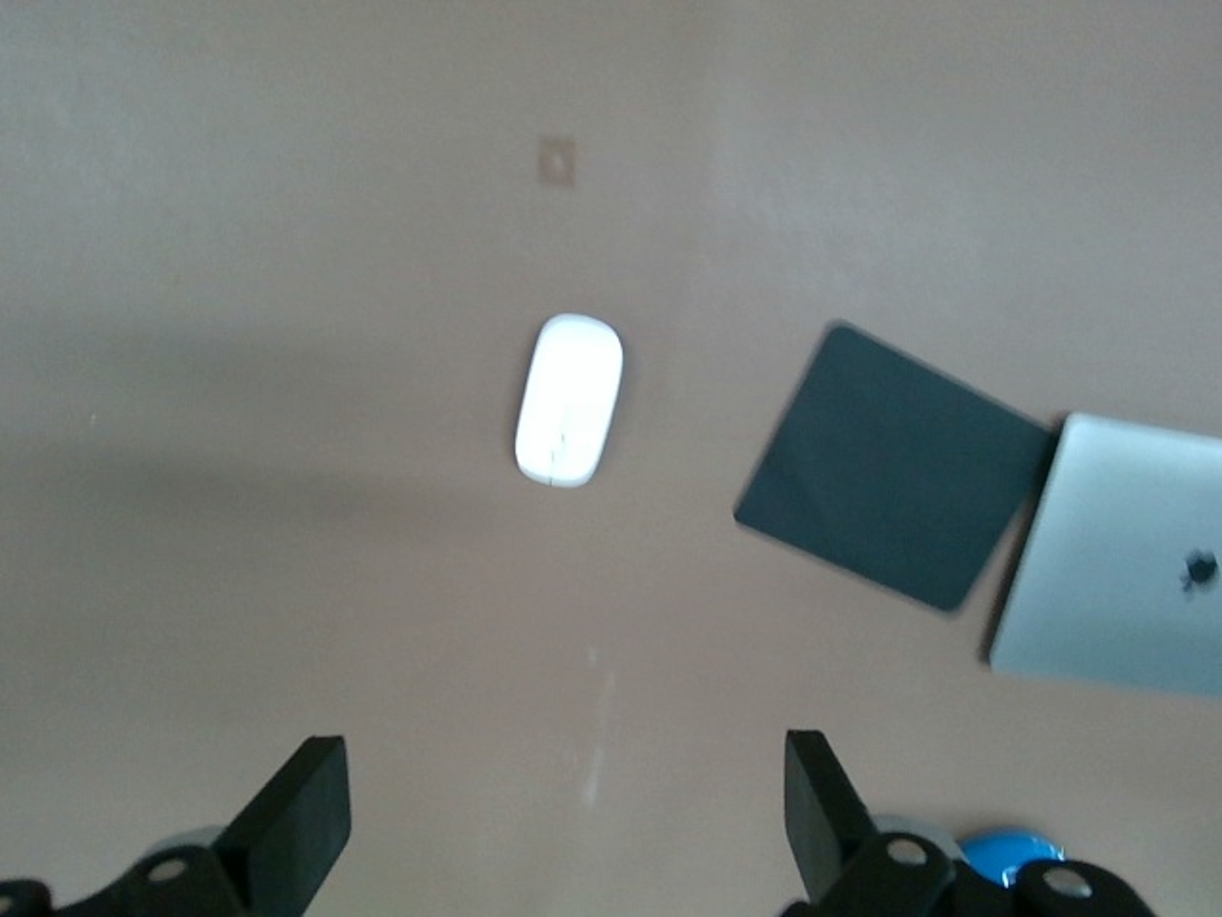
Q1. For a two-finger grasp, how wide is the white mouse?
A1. roughly 5.9 cm

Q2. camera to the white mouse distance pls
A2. roughly 49.3 cm

